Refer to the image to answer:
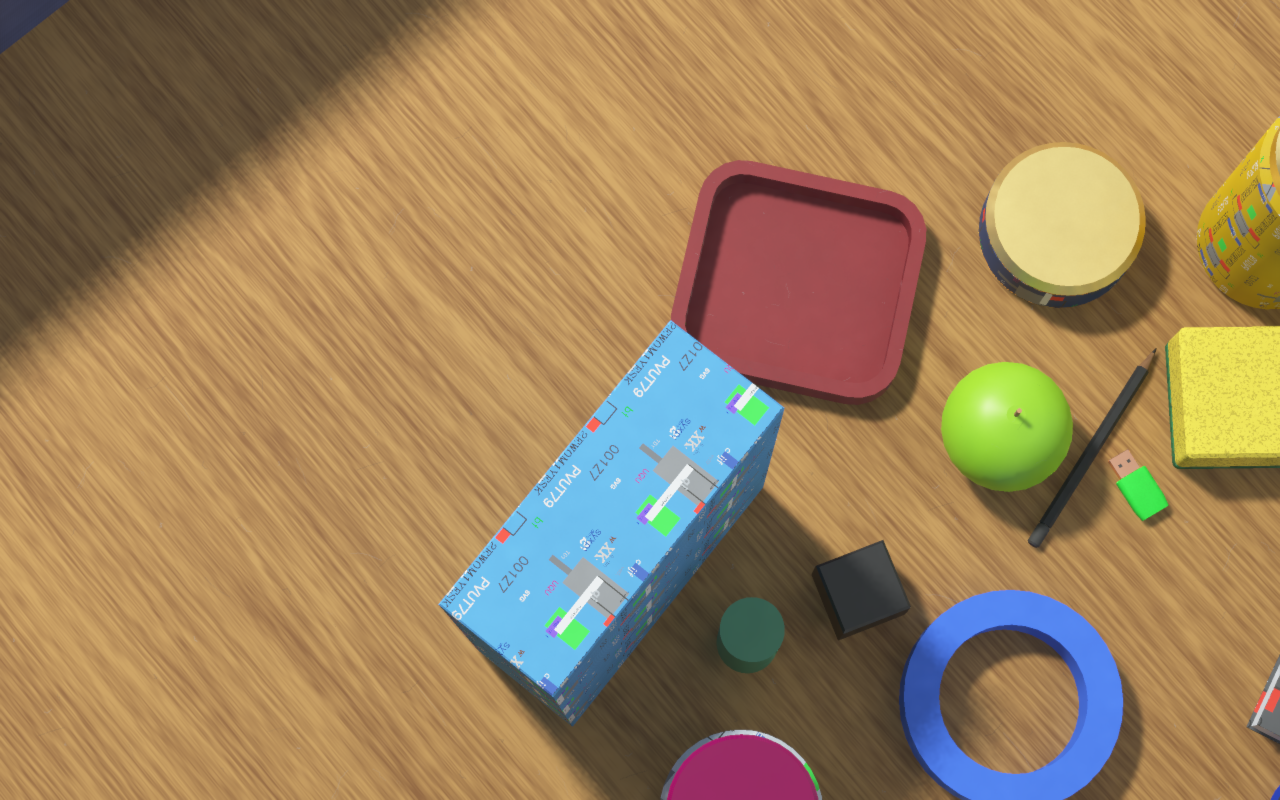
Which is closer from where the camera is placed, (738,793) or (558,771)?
(738,793)

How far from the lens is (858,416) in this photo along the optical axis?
1.178 metres

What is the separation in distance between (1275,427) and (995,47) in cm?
26.2

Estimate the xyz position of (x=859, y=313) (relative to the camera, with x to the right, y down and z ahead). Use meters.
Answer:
(0.119, -0.047, 1.186)

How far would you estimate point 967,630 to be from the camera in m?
1.129

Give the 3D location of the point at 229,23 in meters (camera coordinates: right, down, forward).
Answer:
(-0.230, -0.211, 1.227)

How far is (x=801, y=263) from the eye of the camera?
1192 mm

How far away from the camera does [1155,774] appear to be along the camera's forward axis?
113.7 cm

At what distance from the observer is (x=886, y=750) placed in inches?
44.91

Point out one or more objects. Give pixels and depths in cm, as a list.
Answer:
- can [1061, 224]: 116.2 cm
- cylinder [750, 635]: 108.8 cm

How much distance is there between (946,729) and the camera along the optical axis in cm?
111.9

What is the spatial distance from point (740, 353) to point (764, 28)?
0.188 meters

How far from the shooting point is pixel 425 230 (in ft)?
3.941

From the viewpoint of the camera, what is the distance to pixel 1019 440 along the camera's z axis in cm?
111.2

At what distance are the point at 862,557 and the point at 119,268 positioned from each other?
0.433 metres

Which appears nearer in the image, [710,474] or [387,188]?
[710,474]

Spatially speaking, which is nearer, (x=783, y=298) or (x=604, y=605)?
(x=604, y=605)

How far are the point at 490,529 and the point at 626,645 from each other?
0.385ft
